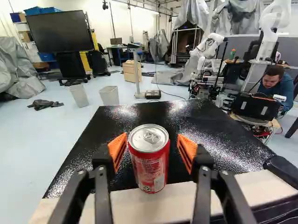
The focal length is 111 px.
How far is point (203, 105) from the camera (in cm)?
43.5
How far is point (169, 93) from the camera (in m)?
2.677
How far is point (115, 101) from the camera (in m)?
2.062
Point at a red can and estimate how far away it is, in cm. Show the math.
Position in the image: (150, 163)
Opposite edges: (132, 162), (168, 154)
Size in the image = √((168 - 132)² + (162 - 154)²) = 37 px
Real size ≈ 5.0 cm
Distance from the camera = focal length × real size / size in the image = 111 × 5.0 / 37 = 15.0 cm
